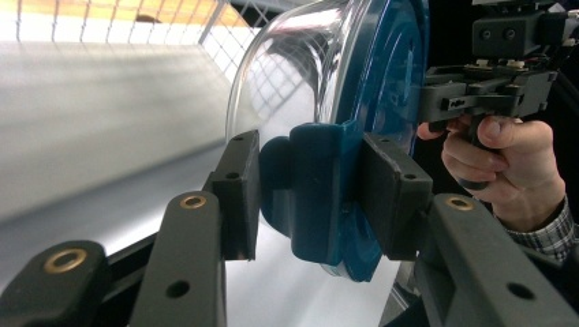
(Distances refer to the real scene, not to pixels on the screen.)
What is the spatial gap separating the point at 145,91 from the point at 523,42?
0.343 metres

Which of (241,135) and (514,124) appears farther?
(514,124)

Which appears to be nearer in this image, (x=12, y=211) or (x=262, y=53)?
(x=262, y=53)

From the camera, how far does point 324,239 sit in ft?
0.353

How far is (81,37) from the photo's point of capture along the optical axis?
303mm

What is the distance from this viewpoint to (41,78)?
0.254 meters

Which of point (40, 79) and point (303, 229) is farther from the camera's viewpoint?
point (40, 79)

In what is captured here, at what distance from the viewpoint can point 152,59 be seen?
350 mm

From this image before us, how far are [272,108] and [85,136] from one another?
0.209m

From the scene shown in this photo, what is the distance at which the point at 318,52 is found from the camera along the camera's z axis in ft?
0.367

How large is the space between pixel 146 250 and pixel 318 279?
12.03 inches

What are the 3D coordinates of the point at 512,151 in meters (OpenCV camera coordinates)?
(0.180, -0.010, 0.237)

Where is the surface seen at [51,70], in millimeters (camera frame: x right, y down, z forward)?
(-213, -84, 263)

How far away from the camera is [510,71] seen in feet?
0.731

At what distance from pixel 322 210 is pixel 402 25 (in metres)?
0.091

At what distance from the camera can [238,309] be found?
26.6cm

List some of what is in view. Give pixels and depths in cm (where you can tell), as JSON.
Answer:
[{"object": "clear bowl", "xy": [294, 75]}, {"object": "blue side latch", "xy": [314, 184], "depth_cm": 10.2}, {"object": "lid", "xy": [387, 75]}]

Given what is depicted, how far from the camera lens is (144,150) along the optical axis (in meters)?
0.278
